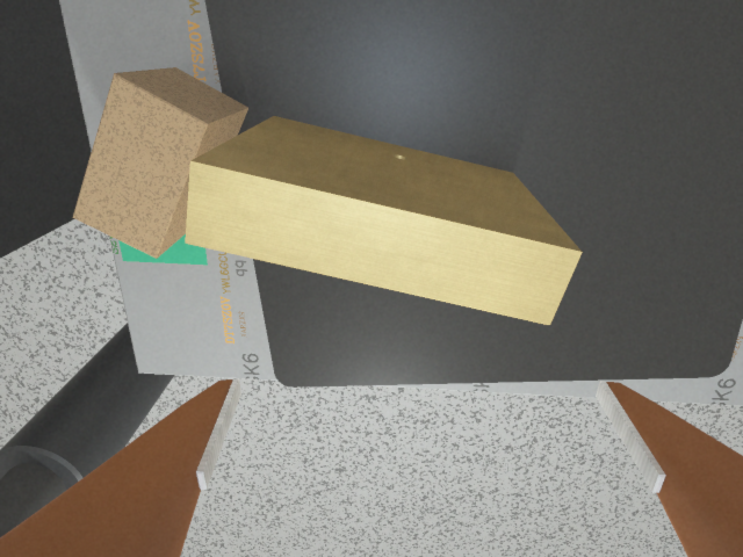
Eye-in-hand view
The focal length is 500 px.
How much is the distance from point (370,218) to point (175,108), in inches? 4.9
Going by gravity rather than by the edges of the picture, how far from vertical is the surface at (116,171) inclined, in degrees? 90
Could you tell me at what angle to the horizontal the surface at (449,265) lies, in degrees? 0
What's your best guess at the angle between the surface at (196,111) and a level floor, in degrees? 89
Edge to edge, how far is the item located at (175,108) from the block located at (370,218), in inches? 0.6
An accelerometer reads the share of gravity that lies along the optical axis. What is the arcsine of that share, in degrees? 65
